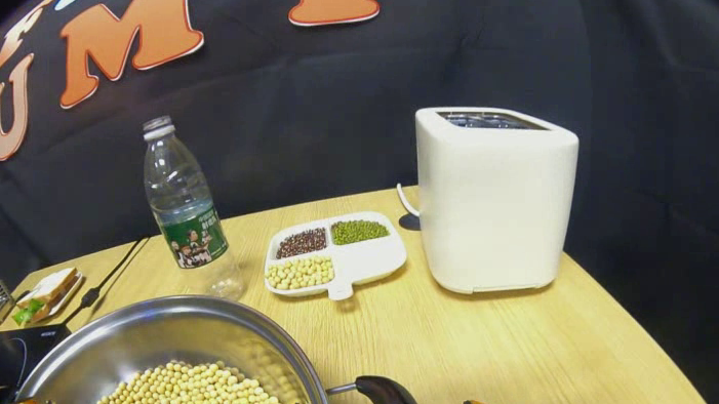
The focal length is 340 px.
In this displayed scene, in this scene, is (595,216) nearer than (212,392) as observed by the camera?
No

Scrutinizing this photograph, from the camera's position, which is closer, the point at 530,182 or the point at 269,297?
the point at 530,182

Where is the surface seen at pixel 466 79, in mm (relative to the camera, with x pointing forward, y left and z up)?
(520, -180, 256)

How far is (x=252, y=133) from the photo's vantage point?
528mm

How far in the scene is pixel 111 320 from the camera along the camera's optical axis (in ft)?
0.625

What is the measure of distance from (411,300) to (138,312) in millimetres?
226

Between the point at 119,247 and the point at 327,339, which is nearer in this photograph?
the point at 327,339

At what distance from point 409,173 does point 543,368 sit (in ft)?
1.517

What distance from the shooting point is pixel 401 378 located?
0.584ft

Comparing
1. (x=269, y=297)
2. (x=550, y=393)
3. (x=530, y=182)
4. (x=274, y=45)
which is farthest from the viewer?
(x=274, y=45)

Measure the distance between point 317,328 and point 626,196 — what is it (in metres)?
0.618

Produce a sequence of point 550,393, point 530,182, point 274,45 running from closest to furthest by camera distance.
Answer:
point 550,393 < point 530,182 < point 274,45

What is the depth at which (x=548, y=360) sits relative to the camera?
16.7cm

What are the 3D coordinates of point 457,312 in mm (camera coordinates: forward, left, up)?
(233, -78, -96)

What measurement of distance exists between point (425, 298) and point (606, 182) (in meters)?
0.527

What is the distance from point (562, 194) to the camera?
200 mm

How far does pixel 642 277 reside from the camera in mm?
456

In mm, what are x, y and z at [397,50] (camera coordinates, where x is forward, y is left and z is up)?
(502, -58, 301)

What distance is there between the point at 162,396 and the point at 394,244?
10.36 inches

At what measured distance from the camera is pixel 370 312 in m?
0.249

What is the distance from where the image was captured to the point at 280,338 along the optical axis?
14.9 centimetres

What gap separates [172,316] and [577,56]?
0.760m

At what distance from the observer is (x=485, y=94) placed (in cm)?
52.7
